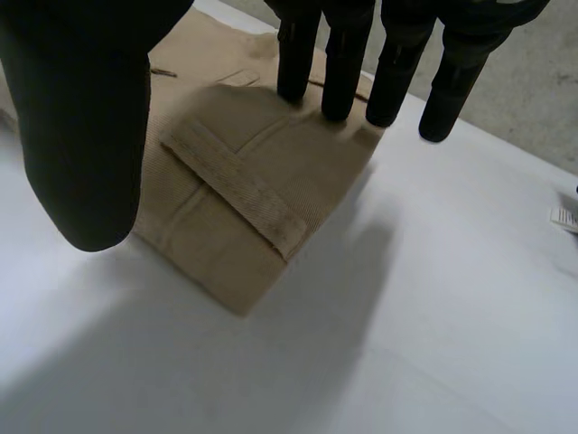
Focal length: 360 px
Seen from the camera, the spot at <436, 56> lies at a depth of 55.1 cm.
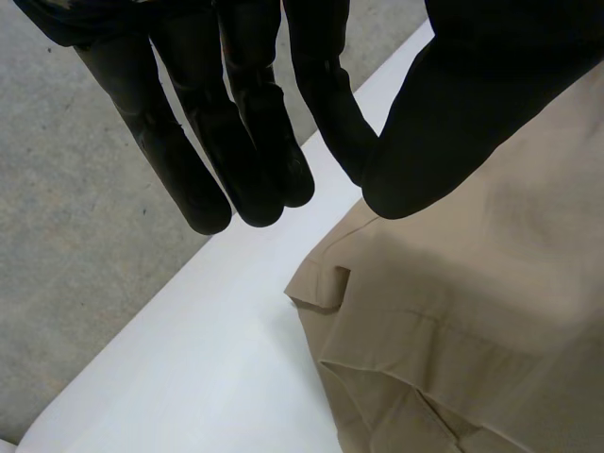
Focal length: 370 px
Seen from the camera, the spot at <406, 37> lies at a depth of 66.9 cm.
